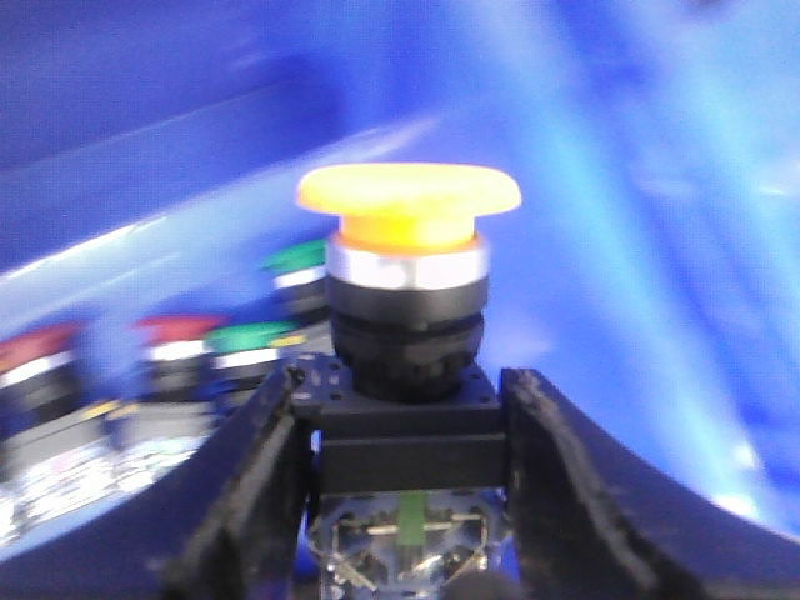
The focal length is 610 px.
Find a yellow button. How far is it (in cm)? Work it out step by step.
Position in the image: (395, 206)
Edges: (306, 208), (513, 208)
Size in pixels = 513 - 306 = 207 px
Physical size ~ 3.5 cm
Depth = focal length * physical size / size in pixels = 610 * 3.5 / 207 = 10.3 cm
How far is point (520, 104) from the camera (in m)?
0.188
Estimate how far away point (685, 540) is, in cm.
6.2
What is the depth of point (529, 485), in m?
0.095
